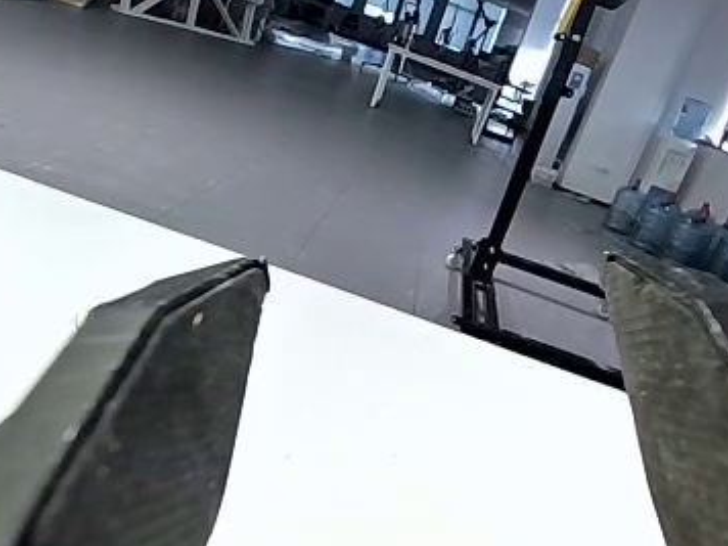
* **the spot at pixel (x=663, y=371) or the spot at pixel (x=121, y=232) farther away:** the spot at pixel (x=121, y=232)
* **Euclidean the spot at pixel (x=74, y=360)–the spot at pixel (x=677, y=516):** 3 inches
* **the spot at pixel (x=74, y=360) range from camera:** 3 inches
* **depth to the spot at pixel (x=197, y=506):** 3 inches
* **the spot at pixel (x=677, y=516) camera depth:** 3 inches
